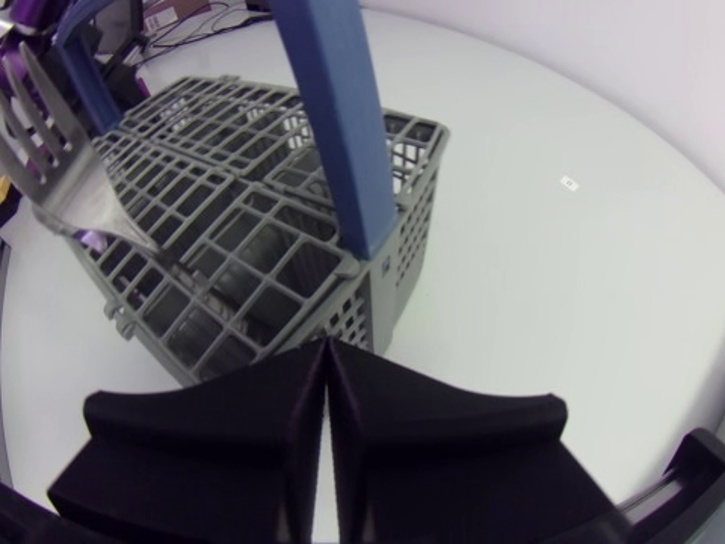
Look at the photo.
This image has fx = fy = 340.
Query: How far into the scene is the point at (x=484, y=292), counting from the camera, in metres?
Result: Around 0.231 m.
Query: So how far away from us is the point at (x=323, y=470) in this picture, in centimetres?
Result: Around 17.2 cm.
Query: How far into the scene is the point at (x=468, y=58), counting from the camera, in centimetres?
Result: Around 46.1 cm.
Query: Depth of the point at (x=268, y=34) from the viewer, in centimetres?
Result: Around 63.8 cm.
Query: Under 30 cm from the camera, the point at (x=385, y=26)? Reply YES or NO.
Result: NO.
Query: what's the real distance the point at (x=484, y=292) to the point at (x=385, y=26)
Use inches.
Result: Around 24.8 in.
